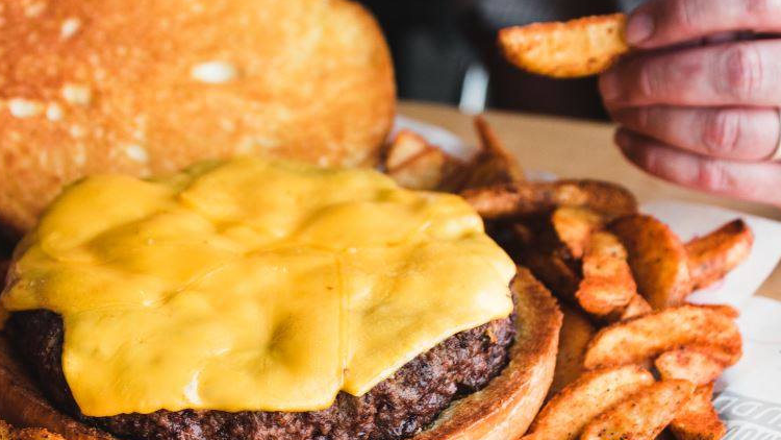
Distance between the melted cheese slice located at [253, 284] and the beef patty located at [276, 426] please
A rough figure will do. Spell it out. -> fifty-six millimetres
The melted cheese slice — real length? A rough figure will do. Spell it out. -> one hundred eighty-three millimetres
